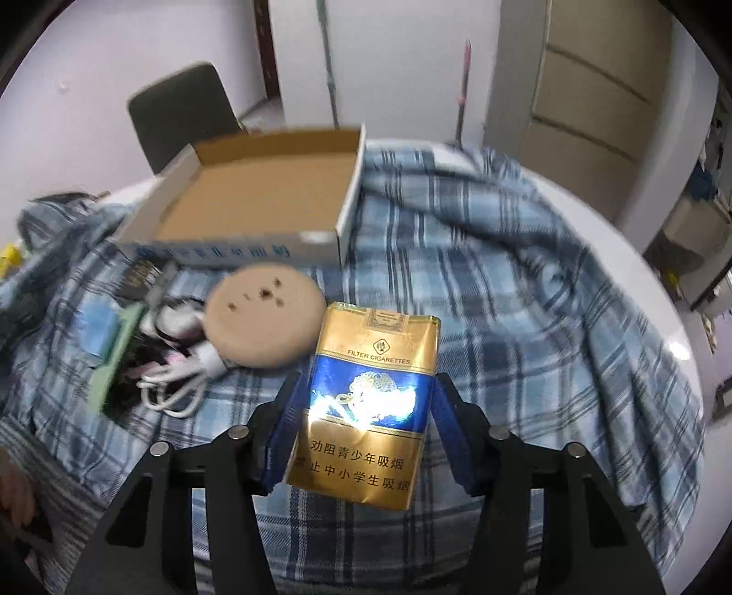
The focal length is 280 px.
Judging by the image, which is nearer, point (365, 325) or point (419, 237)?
point (365, 325)

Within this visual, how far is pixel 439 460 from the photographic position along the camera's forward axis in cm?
13.7

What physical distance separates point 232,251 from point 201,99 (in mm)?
936

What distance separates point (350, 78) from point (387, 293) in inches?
48.68

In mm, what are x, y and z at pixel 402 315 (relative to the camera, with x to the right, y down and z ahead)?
(16, 4, 118)

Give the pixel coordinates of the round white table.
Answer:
[677,329]

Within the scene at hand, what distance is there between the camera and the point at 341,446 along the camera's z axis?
98 millimetres

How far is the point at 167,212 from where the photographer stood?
27.0 centimetres

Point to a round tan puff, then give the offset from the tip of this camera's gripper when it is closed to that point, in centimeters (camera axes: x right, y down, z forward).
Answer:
[263,320], offset (-6.2, -2.8, 3.3)

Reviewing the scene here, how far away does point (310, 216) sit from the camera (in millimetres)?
249

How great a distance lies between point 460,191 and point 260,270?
17.8 cm

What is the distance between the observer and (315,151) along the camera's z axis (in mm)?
303

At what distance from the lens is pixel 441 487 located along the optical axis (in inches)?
5.03

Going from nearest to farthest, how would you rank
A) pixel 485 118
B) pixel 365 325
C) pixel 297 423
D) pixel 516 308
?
pixel 297 423 → pixel 365 325 → pixel 516 308 → pixel 485 118

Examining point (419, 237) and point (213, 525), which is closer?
point (213, 525)

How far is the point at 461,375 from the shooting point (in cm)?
16.2

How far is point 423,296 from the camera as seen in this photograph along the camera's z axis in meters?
0.200

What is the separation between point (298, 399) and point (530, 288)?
0.191 m

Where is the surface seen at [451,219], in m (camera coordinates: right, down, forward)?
(0.077, -0.077, 0.233)

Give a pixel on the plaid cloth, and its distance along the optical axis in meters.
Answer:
[503,320], 0.186 meters
